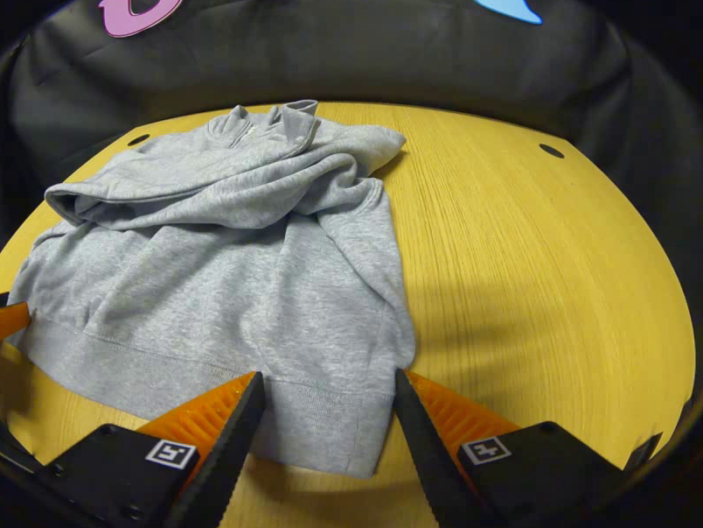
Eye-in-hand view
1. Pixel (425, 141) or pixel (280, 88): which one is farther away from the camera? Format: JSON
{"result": "pixel (280, 88)"}
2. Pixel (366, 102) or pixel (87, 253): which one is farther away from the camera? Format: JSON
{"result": "pixel (366, 102)"}
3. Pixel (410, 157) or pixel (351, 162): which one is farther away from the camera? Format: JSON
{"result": "pixel (410, 157)"}
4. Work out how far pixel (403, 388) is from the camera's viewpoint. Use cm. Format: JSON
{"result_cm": 13.0}
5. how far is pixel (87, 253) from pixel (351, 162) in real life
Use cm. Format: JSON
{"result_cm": 28.5}
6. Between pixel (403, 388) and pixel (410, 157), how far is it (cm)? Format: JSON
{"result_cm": 30.7}
